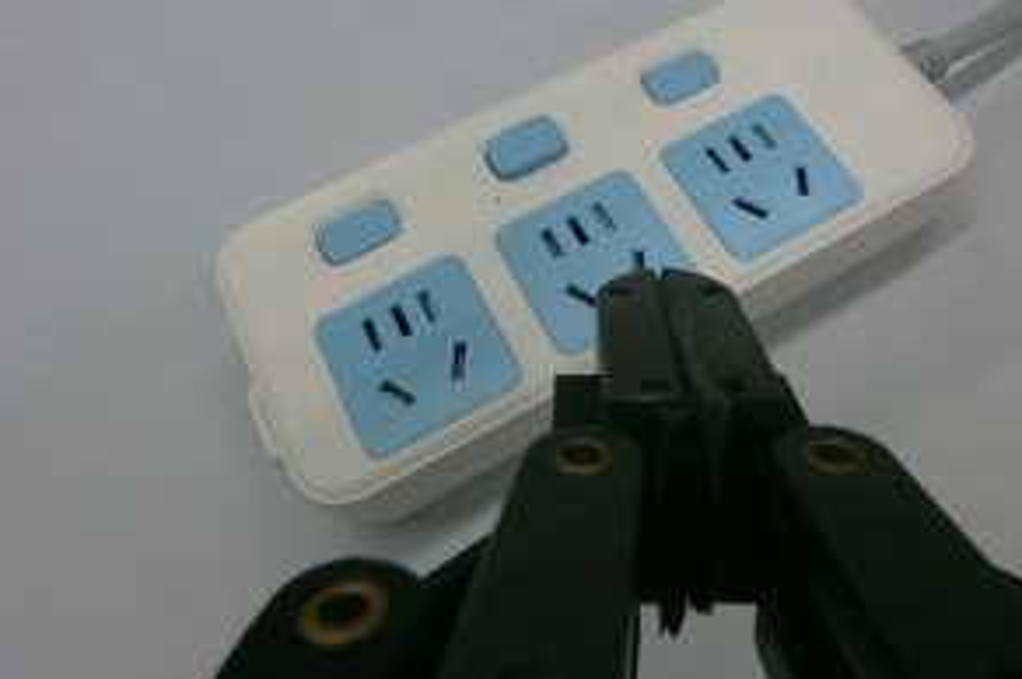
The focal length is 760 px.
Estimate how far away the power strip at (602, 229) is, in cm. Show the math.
Actual size ≈ 16.6 cm
Edges: (254, 404), (915, 74)
Apparent size = sqrt((915 - 254)^2 + (404 - 74)^2) = 739 px
Distance = focal length * actual size / apparent size = 760 * 16.6 / 739 = 17.1 cm
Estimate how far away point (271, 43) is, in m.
0.23
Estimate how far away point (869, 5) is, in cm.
23.2
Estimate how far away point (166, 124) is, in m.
0.22
